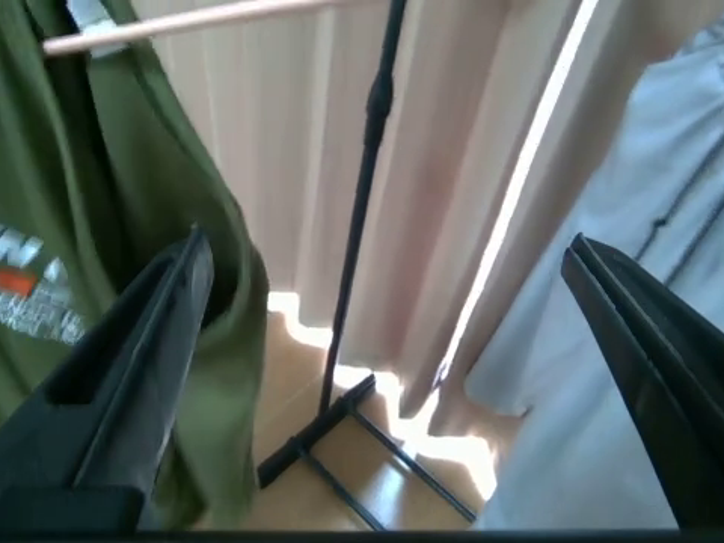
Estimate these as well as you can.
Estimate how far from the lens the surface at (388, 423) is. The surface at (388, 423) sits about 1157 mm away.
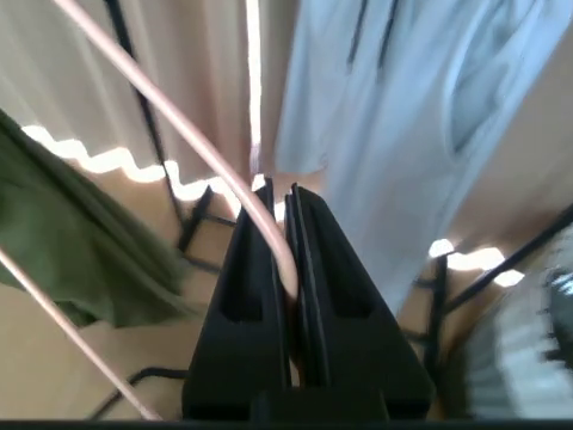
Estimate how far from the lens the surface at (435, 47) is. The surface at (435, 47) sits about 324 mm away.
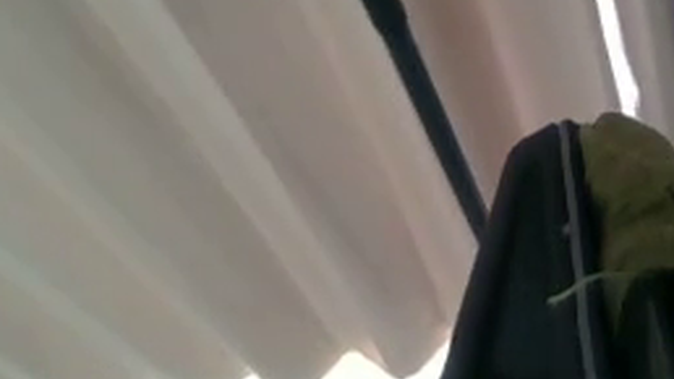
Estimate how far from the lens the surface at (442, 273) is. The surface at (442, 273) sits about 1237 mm away.
